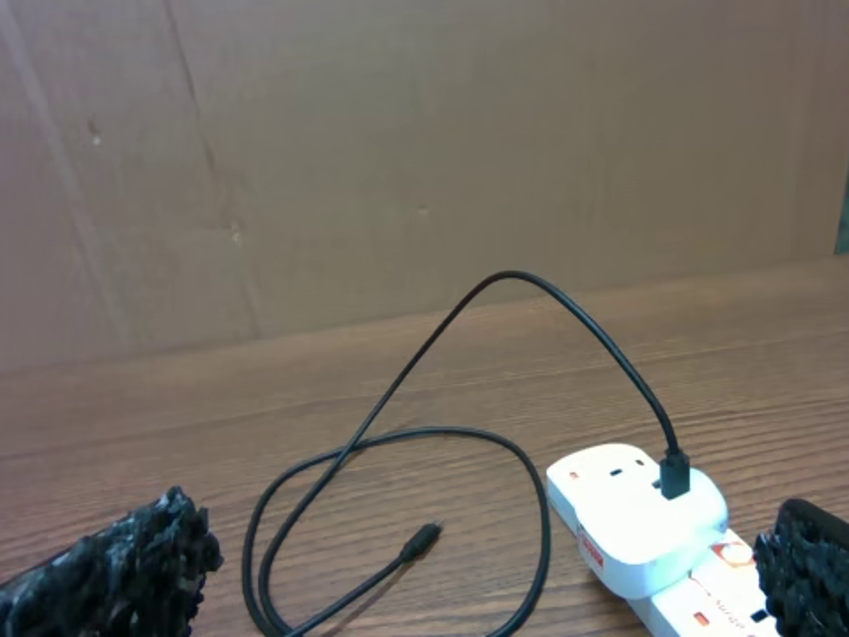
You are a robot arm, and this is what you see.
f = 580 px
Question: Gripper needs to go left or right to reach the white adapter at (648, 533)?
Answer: Right

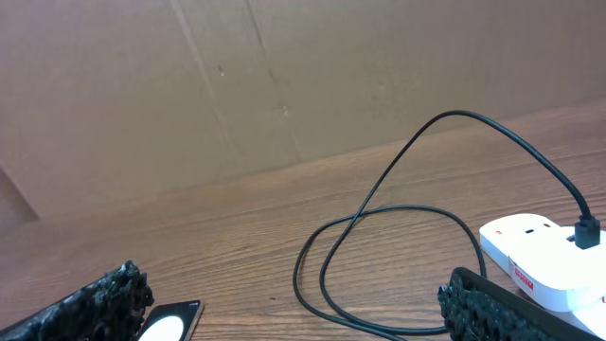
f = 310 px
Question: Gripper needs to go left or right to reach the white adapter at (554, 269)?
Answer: Right

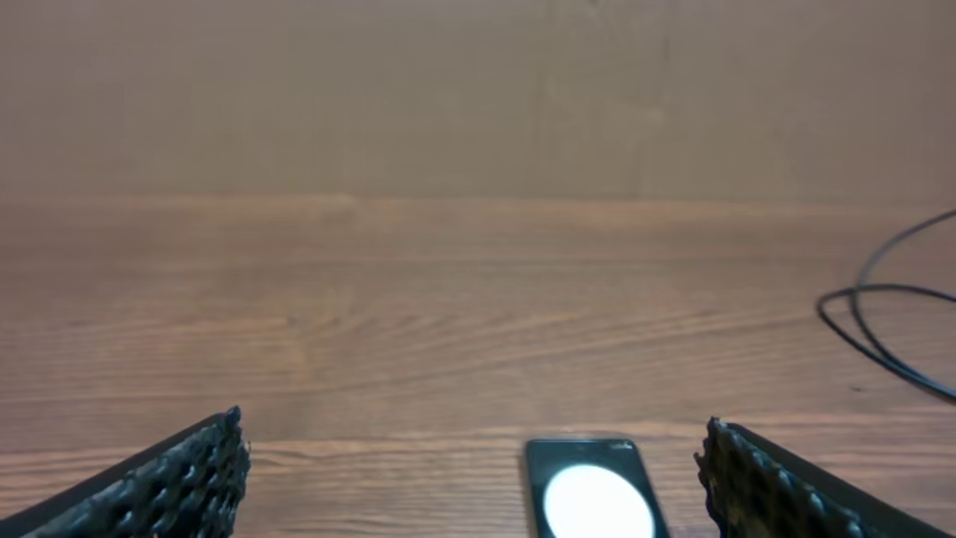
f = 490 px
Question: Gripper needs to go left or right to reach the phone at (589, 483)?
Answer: Right

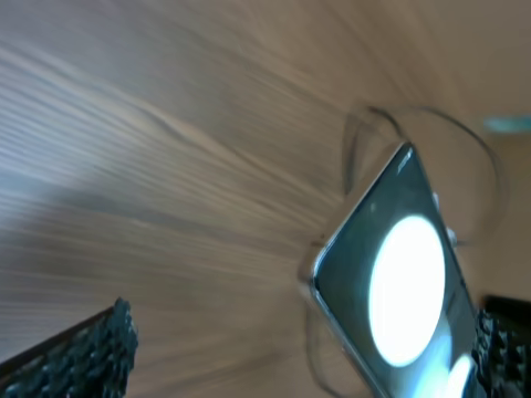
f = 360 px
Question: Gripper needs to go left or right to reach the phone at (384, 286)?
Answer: Right

